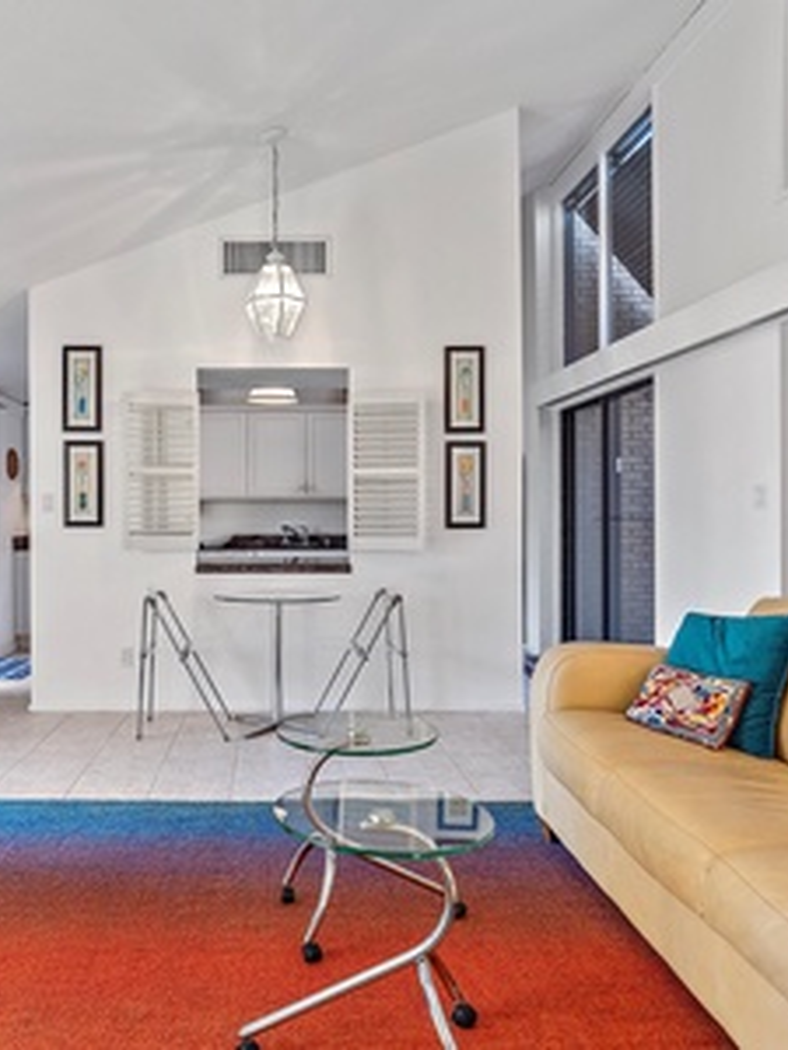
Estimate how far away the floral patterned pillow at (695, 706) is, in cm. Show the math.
Edge pixels: (640, 686), (739, 718)
Actual span ≈ 33.0 cm
Span in the image = √((739 - 640)² + (718 - 686)²) = 104 px
Focal length ≈ 880 px
Depth = focal length × actual span / span in the image = 880 × 33.0 / 104 = 279.2 cm
